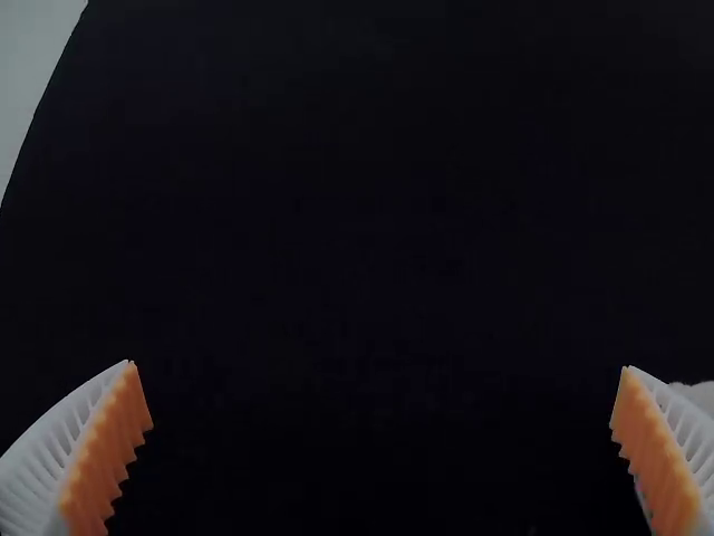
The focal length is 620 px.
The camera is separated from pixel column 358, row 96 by 40 centimeters.
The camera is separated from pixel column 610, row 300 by 30 centimeters.
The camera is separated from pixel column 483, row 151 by 37 centimeters.
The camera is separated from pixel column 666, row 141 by 38 centimeters.
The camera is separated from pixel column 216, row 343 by 28 centimeters.
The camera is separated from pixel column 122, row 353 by 28 centimeters.
